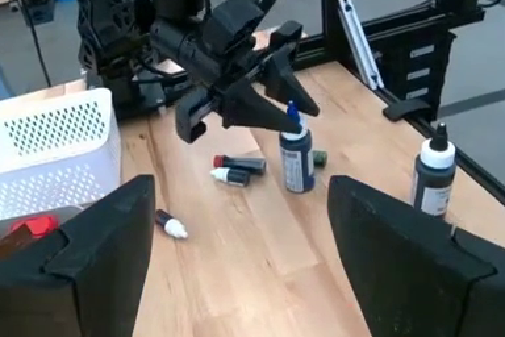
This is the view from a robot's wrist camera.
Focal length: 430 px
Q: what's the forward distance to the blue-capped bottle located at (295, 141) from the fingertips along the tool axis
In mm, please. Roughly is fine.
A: 323
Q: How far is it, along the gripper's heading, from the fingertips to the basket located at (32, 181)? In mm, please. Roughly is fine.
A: 347
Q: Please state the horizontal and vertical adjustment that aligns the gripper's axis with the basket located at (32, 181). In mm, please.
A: 215 to the left, 177 down
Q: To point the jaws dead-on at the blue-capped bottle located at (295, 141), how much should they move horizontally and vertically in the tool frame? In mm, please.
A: 83 to the right, 117 down
